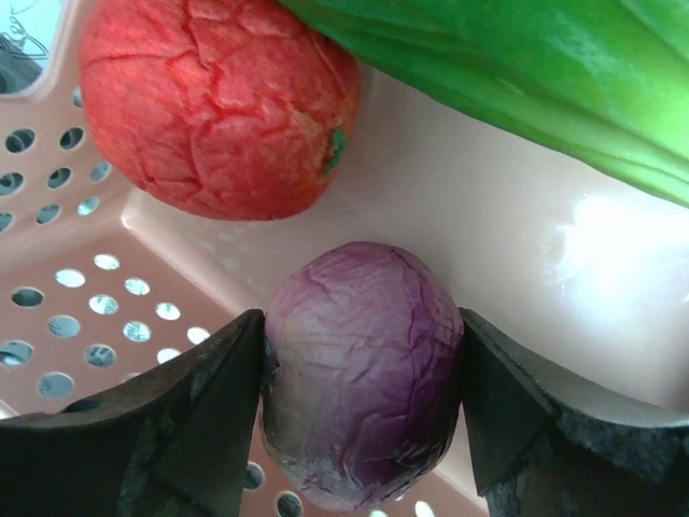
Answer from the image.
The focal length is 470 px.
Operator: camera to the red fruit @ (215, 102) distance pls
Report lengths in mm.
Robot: Approx. 101 millimetres
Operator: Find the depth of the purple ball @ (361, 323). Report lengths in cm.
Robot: Approx. 11.2 centimetres
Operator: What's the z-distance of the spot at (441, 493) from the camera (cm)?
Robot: Approx. 17.6 centimetres
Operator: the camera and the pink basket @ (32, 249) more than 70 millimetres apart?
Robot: Yes
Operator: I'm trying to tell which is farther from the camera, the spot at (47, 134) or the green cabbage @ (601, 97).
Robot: The spot at (47, 134)
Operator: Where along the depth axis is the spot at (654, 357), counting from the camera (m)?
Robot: Approx. 0.142 metres
